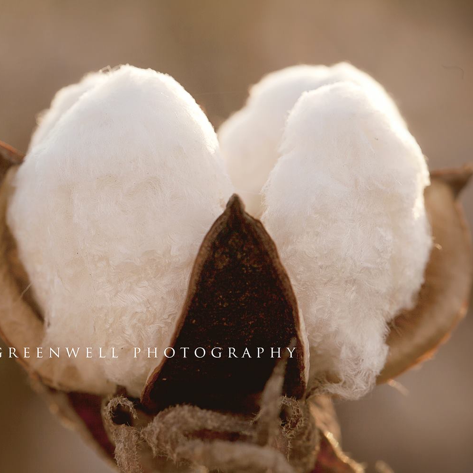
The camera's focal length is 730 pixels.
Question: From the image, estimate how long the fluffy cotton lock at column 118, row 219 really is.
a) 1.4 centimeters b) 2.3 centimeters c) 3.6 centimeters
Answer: c

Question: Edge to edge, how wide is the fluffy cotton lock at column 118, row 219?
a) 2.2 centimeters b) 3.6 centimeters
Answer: a

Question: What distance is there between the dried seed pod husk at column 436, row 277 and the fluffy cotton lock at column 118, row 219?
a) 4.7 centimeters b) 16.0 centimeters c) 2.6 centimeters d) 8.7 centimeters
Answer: a

